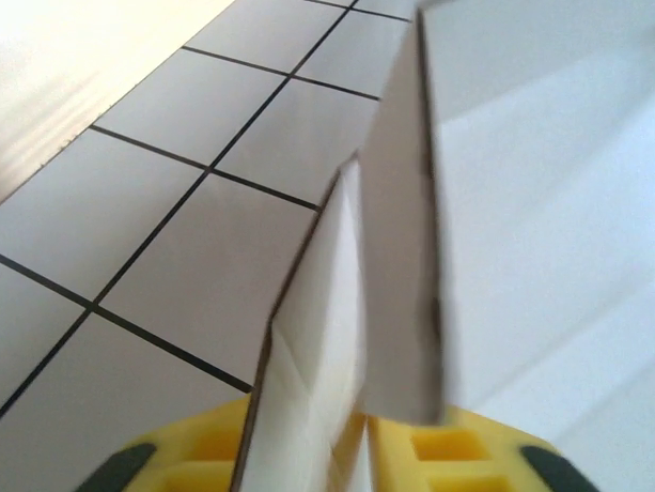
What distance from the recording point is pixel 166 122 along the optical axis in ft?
0.918

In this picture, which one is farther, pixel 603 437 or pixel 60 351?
pixel 60 351

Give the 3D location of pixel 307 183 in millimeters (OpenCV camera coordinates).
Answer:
(-12, -36, 244)

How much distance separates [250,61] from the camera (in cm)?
31.4

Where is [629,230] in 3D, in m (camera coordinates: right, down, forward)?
(0.140, -0.007, 0.193)

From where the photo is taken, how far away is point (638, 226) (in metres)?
0.194

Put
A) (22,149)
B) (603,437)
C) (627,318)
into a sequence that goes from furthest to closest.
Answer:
1. (22,149)
2. (627,318)
3. (603,437)

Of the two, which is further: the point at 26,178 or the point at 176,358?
the point at 26,178

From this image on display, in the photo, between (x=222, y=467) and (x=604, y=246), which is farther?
(x=604, y=246)

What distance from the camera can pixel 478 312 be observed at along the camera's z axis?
7.11 inches

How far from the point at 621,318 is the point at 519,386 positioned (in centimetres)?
5.9

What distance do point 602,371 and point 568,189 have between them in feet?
0.262

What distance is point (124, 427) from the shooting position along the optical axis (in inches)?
6.85

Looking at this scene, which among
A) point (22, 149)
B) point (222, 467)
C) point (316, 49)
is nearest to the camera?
point (222, 467)

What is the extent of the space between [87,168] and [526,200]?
0.249 m

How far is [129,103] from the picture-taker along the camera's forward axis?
0.293 meters

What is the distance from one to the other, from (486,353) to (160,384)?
14.0cm

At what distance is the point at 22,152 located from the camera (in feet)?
0.816

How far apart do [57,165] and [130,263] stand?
9.9 centimetres

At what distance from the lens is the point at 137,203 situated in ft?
0.794

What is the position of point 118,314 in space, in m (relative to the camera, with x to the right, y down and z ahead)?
(-0.101, 0.033, 0.203)

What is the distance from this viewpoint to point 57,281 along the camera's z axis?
0.706ft

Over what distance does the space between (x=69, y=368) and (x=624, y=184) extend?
0.886 ft
